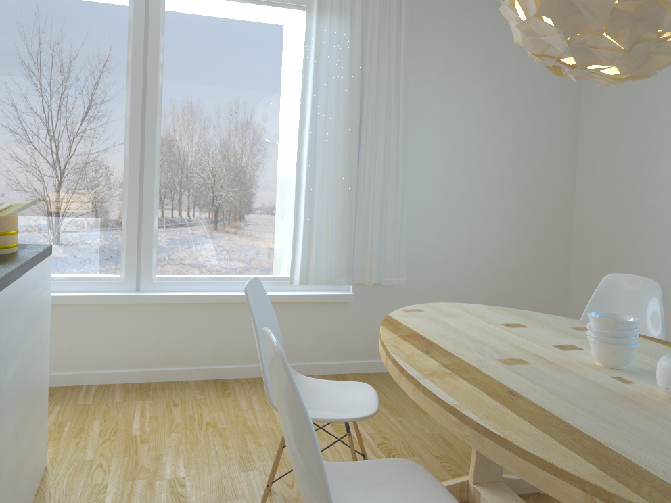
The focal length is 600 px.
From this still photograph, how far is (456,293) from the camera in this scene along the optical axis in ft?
13.9

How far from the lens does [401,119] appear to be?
12.8ft

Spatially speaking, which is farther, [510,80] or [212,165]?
[510,80]

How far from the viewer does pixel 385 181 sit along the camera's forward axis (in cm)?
393

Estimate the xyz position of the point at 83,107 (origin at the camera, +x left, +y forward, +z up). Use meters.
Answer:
(1.49, 3.50, 0.85)

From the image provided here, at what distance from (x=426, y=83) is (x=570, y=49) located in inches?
96.6

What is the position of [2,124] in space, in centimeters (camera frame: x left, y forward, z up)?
(191, 339, 73)

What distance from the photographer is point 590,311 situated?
9.66 ft

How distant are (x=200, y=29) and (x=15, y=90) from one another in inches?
44.5

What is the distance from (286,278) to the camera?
156 inches

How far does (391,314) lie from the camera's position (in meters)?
2.54

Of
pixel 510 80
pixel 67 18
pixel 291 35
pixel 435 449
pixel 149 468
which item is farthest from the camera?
pixel 510 80

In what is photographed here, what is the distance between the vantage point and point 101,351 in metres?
3.61

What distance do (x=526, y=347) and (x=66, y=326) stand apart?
266 cm

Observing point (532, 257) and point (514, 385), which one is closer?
point (514, 385)

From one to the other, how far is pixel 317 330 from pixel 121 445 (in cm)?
149

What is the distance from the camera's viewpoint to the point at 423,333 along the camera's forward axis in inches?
87.7

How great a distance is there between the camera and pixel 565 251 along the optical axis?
4.46m

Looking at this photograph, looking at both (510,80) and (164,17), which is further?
(510,80)

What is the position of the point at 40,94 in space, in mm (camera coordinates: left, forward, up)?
(1717, 3423, 910)

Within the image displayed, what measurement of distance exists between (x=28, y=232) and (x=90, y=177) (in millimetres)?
473

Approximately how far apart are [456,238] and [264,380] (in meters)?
2.47

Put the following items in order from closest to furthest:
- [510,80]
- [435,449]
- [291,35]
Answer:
1. [435,449]
2. [291,35]
3. [510,80]
